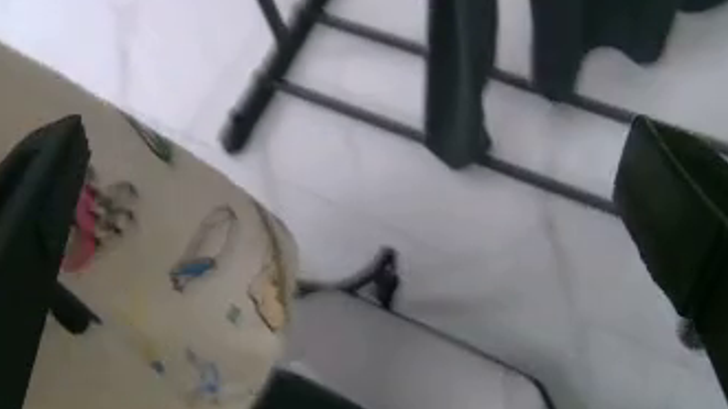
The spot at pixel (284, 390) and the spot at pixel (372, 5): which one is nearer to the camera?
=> the spot at pixel (284, 390)
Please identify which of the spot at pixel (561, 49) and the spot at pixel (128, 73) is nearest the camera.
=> the spot at pixel (561, 49)
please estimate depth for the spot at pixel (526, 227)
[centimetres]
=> about 105.6 cm
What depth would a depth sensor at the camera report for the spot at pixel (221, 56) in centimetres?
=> about 124.2 cm
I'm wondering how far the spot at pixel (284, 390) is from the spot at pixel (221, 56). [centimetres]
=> about 69.1 cm
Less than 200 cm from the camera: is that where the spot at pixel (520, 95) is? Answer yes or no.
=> yes
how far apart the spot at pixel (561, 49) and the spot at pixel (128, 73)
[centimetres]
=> about 84.2 cm
